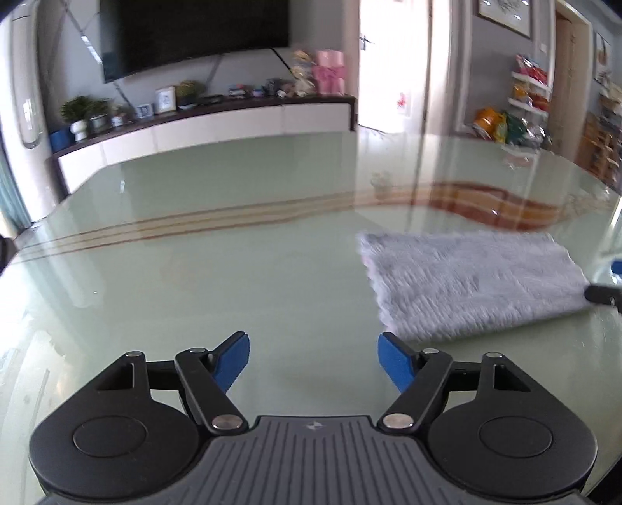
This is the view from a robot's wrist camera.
Operator: Would you say point (323,114) lies more than 1000 millimetres from where the camera is? Yes or no?
Robot: Yes
Operator: farther from camera: point (254,393) or point (472,74)?
Robot: Point (472,74)
Operator: Give the pixel coordinates of the light grey towel.
Robot: (470,284)
